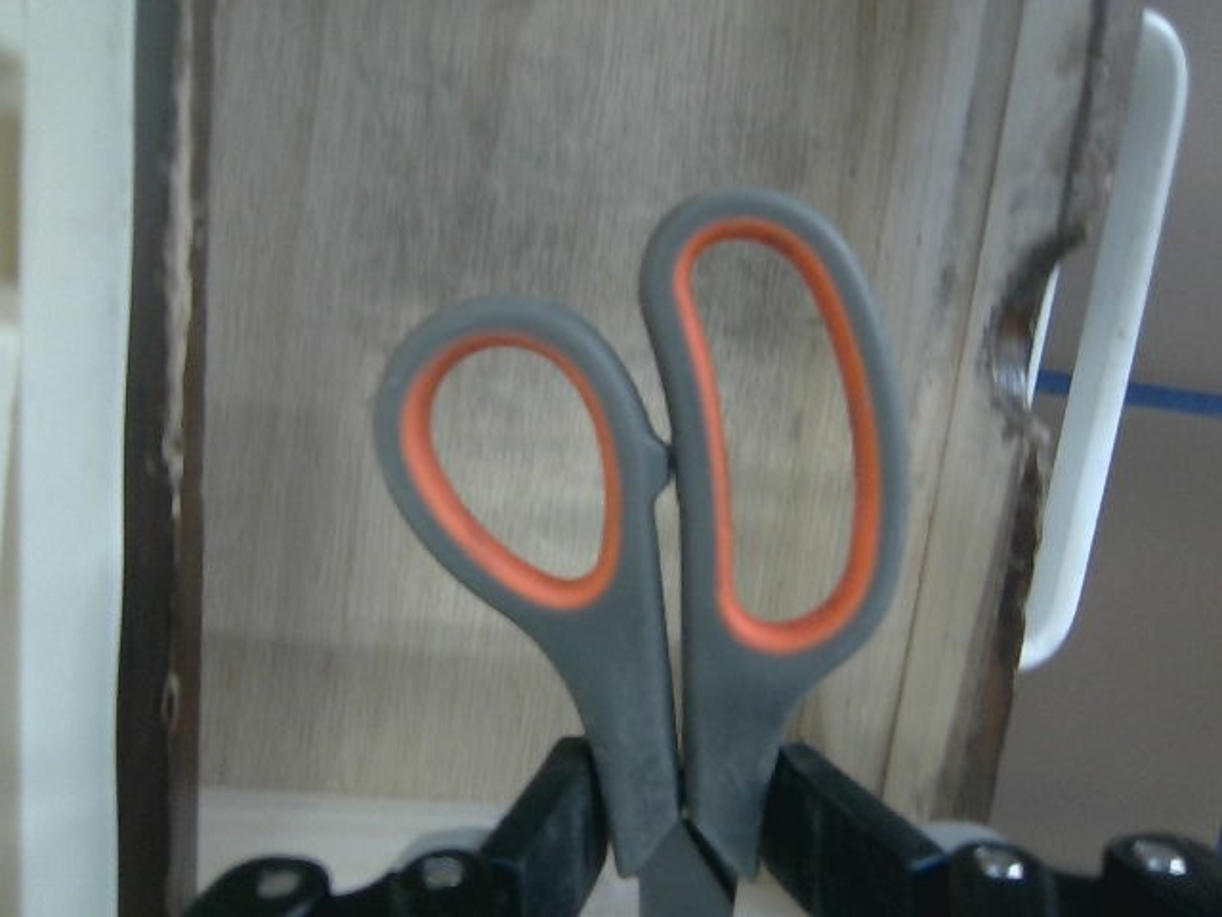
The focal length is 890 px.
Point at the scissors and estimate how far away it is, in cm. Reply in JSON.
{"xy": [684, 826], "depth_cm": 14.7}
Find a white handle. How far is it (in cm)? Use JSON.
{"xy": [1159, 75], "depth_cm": 21.7}
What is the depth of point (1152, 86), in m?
0.218
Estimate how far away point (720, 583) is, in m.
0.138
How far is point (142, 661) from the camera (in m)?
0.156
